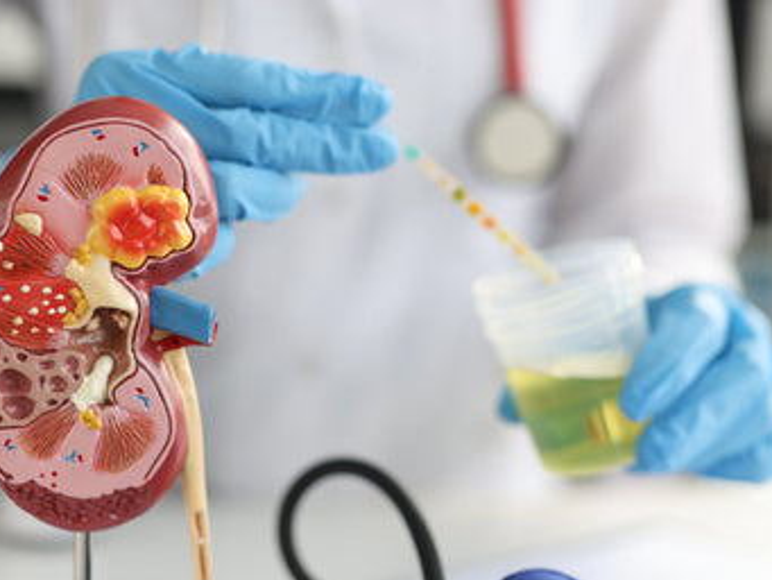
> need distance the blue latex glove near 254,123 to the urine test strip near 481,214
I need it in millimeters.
116mm
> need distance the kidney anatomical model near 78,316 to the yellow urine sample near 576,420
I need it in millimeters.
240mm
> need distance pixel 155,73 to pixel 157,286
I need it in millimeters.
112mm
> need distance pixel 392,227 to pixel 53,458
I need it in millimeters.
398mm
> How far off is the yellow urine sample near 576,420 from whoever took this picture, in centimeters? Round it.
67cm
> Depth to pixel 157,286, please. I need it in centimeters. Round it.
53cm
